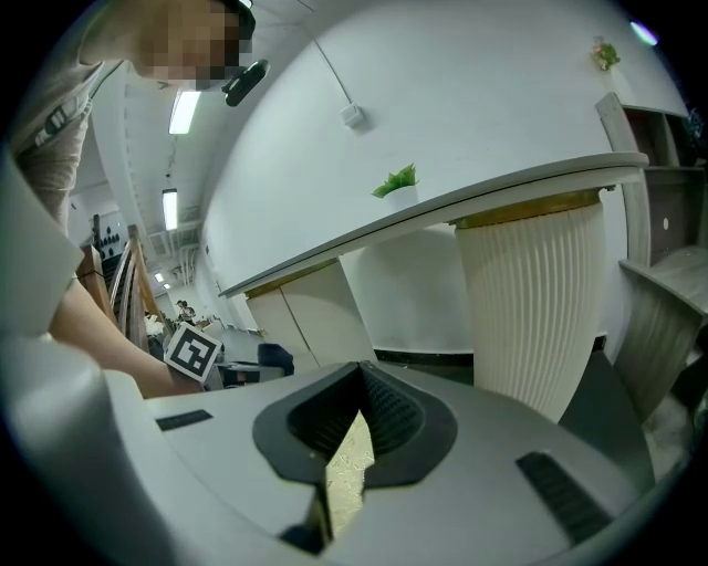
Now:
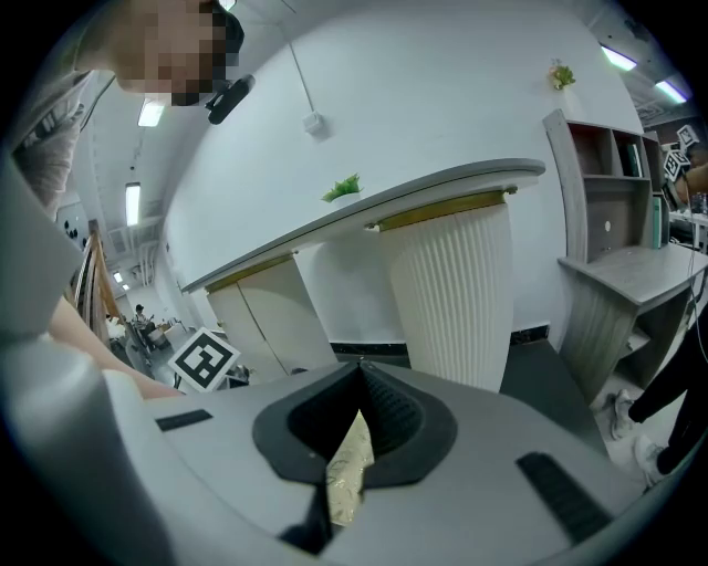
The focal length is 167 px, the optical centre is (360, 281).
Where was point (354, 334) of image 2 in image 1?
[400, 342]
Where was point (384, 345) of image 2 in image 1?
[431, 355]
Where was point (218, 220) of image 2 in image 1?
[257, 222]
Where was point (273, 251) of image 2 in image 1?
[329, 253]
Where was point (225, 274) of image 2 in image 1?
[267, 280]
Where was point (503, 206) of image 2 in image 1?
[599, 205]
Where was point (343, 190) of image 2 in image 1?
[397, 183]
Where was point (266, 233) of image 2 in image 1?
[306, 234]
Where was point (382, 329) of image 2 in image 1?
[430, 339]
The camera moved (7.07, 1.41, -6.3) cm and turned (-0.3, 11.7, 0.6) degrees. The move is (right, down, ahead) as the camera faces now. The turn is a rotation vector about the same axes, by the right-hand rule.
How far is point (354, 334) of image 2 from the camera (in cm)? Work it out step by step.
Match in image 1: (400, 342)
Lens distortion: small
With the camera's turn undone = (400, 342) rotated by (0.3, -11.7, -0.6) degrees = (366, 339)
Parallax in x = 366 − 354 = 12 px
Pixels from centre = 366 − 360 = 6 px
Depth = (focal length × move right − pixels from centre × move ahead) ÷ parallax = (167 × 7.07 − 6 × (-6.3)) ÷ 12 = (1180.69 − (-37.8)) ÷ 12 = 1218.49 ÷ 12 = 101.5 cm
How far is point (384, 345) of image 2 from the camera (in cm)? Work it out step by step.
Match in image 1: (431, 355)
Lens distortion: too large to triangulate
Depth by eye ≈ 94.7 cm
